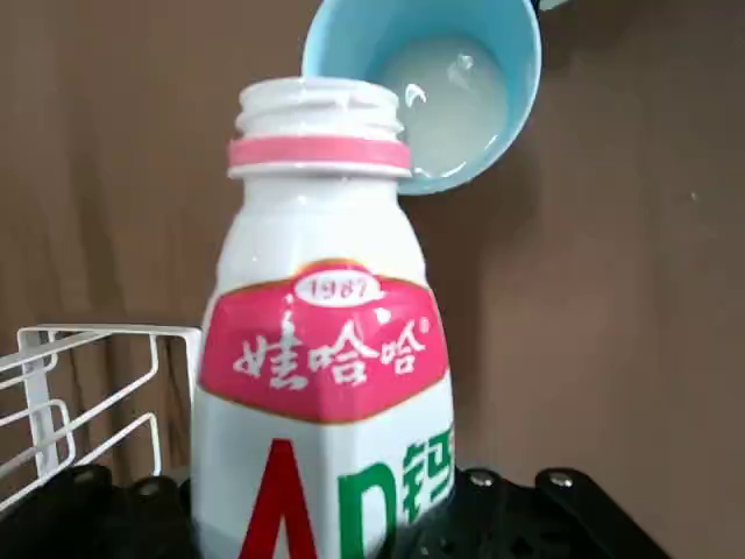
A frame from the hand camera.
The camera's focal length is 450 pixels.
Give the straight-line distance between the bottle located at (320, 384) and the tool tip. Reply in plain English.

Distance is 3.2in.

